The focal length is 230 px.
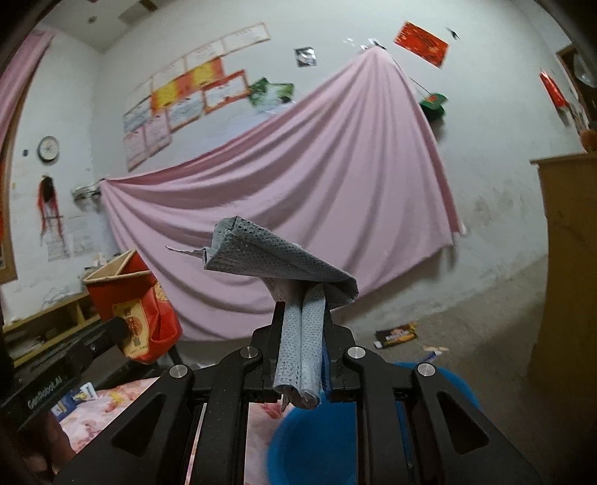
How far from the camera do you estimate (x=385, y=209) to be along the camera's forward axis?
3.127ft

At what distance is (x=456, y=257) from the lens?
1.005 m

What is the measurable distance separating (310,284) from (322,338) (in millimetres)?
32

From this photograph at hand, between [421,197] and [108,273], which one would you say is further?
[421,197]

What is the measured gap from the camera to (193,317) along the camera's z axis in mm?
1073

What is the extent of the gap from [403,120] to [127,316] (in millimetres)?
1174

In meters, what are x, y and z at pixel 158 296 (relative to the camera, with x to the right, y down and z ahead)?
(-0.114, 0.040, 0.163)

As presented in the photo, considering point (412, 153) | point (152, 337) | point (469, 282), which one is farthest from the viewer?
point (469, 282)

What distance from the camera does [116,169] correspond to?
1143 millimetres

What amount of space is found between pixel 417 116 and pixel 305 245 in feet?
2.742

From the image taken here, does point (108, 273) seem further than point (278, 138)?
No

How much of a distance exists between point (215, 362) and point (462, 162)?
1.848m

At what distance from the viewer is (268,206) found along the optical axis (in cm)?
102.1

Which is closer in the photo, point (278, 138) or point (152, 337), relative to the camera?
point (152, 337)

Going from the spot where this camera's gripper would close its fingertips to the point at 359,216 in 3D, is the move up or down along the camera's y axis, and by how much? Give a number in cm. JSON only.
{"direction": "up", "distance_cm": 17.6}

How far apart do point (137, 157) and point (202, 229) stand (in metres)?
0.730

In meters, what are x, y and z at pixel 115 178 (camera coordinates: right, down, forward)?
(-1.145, -0.442, 1.065)

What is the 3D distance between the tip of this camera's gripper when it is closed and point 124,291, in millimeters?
134

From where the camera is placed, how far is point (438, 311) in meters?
1.059

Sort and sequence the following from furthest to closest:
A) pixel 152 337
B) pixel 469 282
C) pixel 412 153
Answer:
1. pixel 469 282
2. pixel 412 153
3. pixel 152 337

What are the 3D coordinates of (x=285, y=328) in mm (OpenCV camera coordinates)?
(-4, 32, 88)

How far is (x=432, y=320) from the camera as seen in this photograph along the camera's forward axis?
101.3 centimetres

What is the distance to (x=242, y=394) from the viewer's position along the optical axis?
2.23 inches

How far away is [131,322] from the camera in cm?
13.8

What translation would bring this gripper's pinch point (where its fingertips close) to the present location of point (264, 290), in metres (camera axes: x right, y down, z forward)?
(-0.149, 0.159, 0.931)

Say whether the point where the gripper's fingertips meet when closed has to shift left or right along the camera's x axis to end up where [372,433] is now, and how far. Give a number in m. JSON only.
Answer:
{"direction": "right", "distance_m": 0.017}

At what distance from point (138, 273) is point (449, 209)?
1126mm
